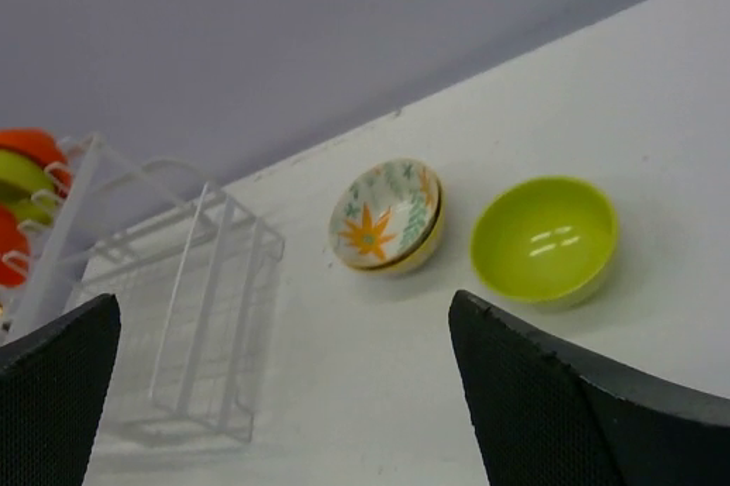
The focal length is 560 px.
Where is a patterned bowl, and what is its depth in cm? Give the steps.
Pixel: (386, 213)
Edges: (339, 259), (429, 169)
Size in pixels = sqrt((429 - 339)^2 + (259 - 169)^2) = 127 px
True size ≈ 12.0 cm
Depth = focal length * true size / size in pixels = 560 * 12.0 / 127 = 52.9 cm
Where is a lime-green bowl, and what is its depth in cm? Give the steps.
Pixel: (543, 244)
Edges: (472, 241), (616, 241)
Size in pixels = 616 - 472 = 144 px
True size ≈ 10.5 cm
Depth = focal length * true size / size in pixels = 560 * 10.5 / 144 = 40.8 cm
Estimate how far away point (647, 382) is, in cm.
8.4
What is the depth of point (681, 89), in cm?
47.0
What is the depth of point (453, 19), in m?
0.614
